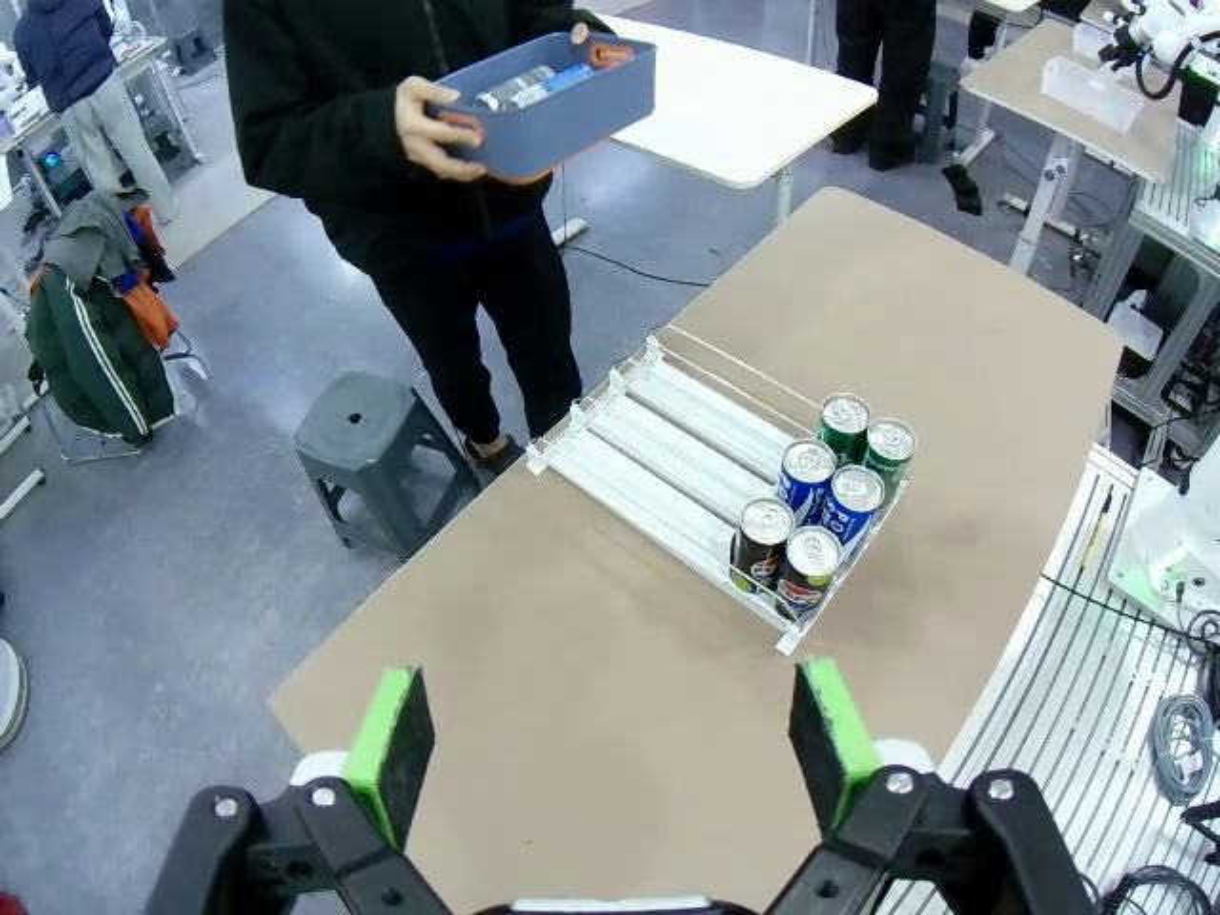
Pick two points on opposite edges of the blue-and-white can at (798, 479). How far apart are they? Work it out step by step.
Physical span ≈ 4.9 cm
Endpoints: (780, 473), (828, 490)
Span in pixels = √((828 - 780)² + (490 - 473)²) = 51 px
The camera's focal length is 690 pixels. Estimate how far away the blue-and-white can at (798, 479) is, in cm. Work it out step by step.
Distance = focal length · physical span / span in pixels = 690 · 4.9 / 51 = 66.3 cm
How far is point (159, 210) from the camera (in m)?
2.913
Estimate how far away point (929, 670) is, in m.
0.645
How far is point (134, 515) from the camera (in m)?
1.882
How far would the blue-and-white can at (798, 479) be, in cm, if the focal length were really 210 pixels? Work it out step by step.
Distance = focal length · physical span / span in pixels = 210 · 4.9 / 51 = 20.2 cm
